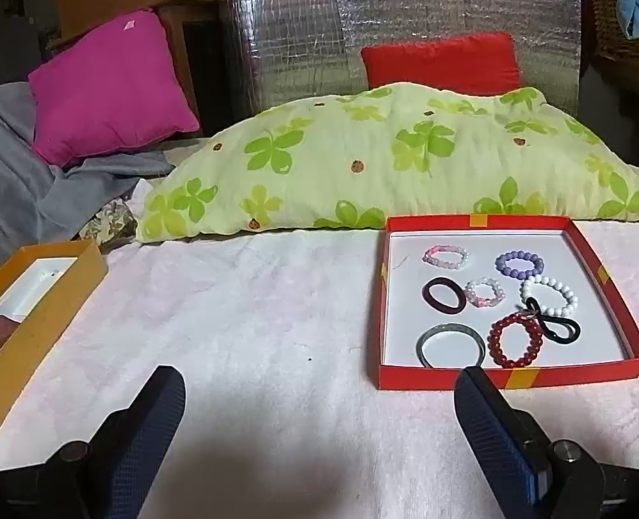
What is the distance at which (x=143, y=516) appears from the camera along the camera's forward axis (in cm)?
23.9

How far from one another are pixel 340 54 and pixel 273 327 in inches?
34.26

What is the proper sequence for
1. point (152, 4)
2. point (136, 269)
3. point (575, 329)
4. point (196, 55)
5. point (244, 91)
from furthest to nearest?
point (244, 91) > point (196, 55) > point (152, 4) > point (136, 269) > point (575, 329)

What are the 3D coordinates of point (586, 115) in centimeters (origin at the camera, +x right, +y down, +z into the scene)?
(78.4, -42.6, 90.3)

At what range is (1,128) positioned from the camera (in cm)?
60.4

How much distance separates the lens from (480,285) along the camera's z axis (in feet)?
1.372

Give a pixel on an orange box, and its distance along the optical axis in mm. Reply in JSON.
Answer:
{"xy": [15, 338], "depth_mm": 363}

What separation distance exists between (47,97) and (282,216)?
2.306 feet

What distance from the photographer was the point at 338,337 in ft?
1.287

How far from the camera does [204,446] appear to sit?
0.296m

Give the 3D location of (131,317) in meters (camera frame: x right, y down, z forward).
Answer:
(-0.239, 0.073, 0.456)

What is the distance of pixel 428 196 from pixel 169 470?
464 mm

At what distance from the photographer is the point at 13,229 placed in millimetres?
571

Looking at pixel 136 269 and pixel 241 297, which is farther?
pixel 136 269

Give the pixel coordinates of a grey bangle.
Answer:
(452, 343)

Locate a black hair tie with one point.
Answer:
(552, 326)

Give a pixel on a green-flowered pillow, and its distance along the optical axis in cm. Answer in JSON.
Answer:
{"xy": [393, 160], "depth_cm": 54.9}

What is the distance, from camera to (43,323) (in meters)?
0.415

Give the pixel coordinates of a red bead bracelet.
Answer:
(511, 338)

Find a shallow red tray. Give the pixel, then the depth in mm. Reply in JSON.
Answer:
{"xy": [508, 376], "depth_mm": 292}

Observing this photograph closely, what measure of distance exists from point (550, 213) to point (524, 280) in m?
0.179

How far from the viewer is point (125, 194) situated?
70.2 cm

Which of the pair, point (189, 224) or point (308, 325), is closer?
point (308, 325)
